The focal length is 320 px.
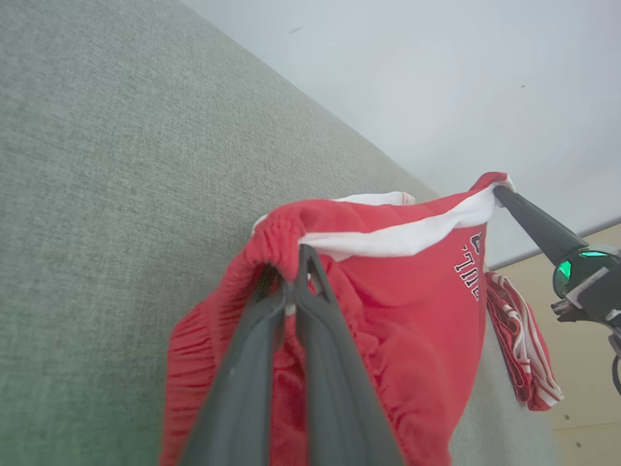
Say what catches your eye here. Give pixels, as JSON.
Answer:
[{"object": "garment", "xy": [416, 284]}]

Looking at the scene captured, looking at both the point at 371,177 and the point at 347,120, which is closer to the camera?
the point at 371,177

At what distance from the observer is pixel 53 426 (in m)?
0.080

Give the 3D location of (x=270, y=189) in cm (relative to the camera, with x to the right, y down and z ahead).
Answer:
(-2.6, -2.8, 20.1)

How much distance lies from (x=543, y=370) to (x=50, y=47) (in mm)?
539

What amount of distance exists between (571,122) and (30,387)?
948mm

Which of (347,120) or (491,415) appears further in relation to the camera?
(347,120)

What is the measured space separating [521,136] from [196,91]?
761 millimetres

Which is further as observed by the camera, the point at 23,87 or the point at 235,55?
the point at 235,55

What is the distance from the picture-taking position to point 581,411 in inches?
40.67

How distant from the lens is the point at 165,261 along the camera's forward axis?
126 millimetres

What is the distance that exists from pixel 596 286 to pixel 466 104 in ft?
1.608

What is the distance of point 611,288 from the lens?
22.3 centimetres

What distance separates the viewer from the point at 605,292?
0.225 meters

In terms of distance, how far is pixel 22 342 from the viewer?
0.268 feet

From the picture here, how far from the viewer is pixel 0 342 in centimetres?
7.8

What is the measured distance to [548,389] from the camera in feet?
1.211

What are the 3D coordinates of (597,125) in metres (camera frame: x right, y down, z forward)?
(0.646, -0.243, 0.732)
